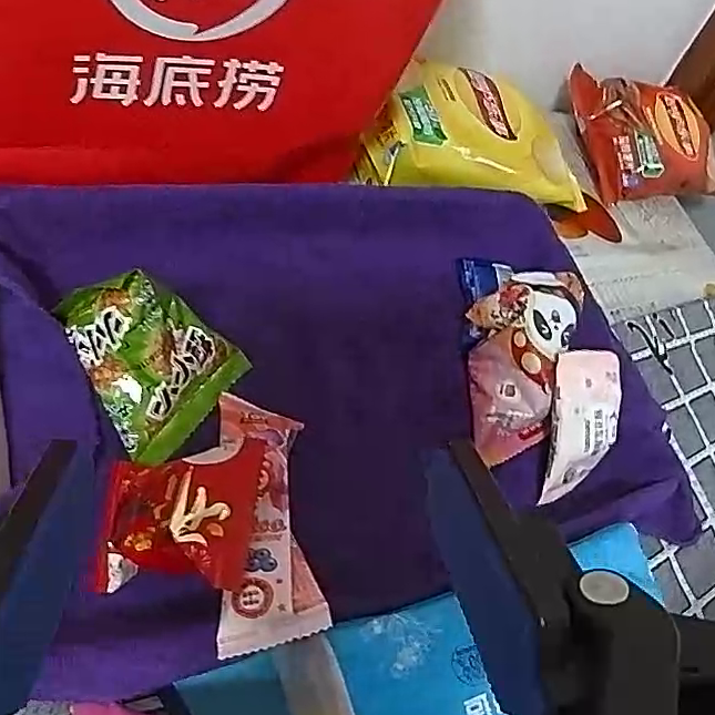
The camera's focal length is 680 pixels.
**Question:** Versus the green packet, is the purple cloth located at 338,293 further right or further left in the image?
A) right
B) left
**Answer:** A

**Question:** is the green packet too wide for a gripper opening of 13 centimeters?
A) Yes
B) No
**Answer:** B

